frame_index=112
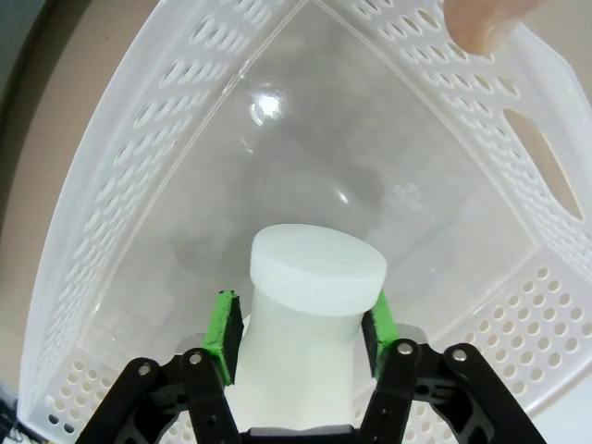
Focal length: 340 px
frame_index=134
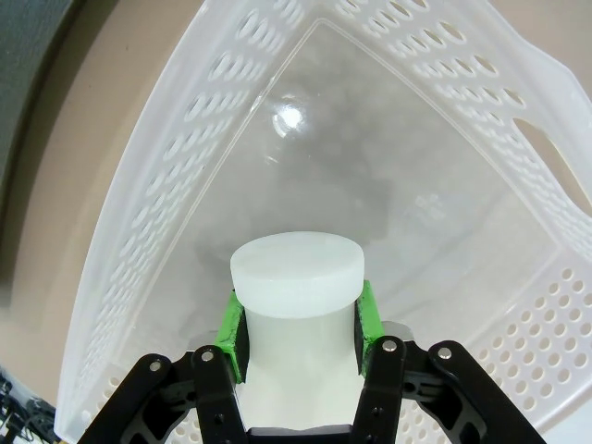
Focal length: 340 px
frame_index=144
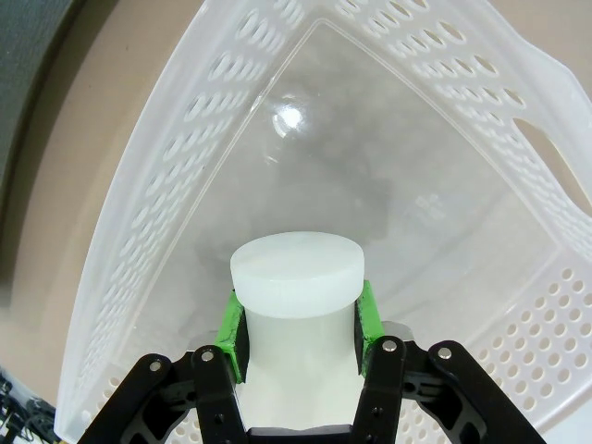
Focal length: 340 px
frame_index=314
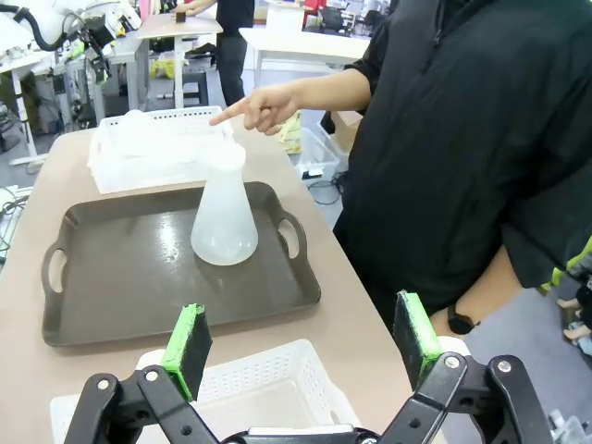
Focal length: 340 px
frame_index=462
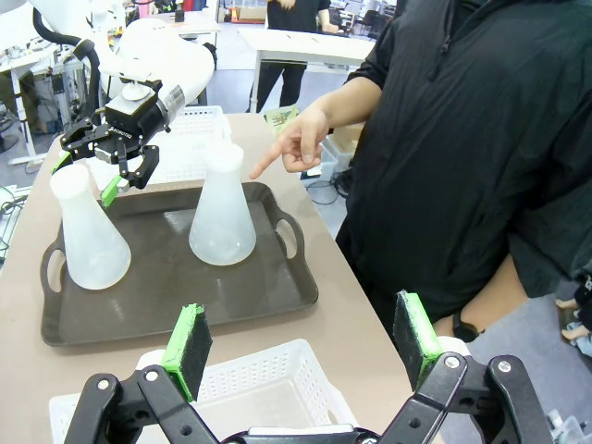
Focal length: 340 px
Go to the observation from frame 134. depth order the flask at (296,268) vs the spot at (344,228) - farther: The spot at (344,228).
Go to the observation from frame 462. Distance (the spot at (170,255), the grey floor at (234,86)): 299.7 centimeters.
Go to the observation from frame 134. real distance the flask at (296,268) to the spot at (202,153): 6.2 centimeters.
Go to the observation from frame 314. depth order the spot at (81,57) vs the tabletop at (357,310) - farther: The spot at (81,57).
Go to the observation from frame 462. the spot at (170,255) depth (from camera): 49.6 centimeters.
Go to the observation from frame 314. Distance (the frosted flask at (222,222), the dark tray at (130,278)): 16.7 centimeters.
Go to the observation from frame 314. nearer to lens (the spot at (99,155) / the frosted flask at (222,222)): The frosted flask at (222,222).
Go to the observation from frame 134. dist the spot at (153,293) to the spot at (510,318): 21.0 centimeters.
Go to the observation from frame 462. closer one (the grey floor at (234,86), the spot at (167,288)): The spot at (167,288).
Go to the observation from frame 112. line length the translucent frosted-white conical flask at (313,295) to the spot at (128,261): 10.9 centimeters.
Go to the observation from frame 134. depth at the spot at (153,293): 18.0 centimeters.
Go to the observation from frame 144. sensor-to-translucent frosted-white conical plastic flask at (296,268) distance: 11.9 centimeters.
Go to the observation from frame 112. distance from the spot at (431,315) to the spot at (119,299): 18.7 centimeters.
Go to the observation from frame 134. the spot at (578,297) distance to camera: 13.0 centimeters.
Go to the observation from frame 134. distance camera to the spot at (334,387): 12.4 centimeters.
